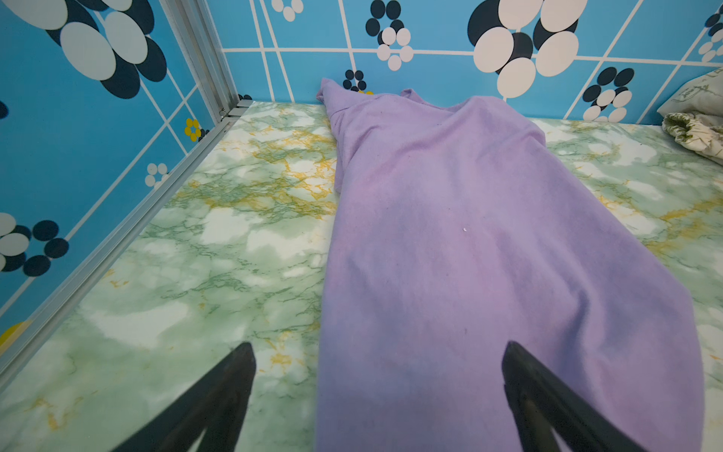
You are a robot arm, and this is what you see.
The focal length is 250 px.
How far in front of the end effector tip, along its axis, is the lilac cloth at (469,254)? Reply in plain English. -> About 9.6 centimetres.
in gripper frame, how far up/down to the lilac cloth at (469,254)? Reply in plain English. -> It's 2.7 centimetres down.
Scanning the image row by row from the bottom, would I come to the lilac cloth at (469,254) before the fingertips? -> Nope.
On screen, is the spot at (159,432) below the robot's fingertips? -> Yep.
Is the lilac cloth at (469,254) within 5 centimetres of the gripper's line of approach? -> Nope.
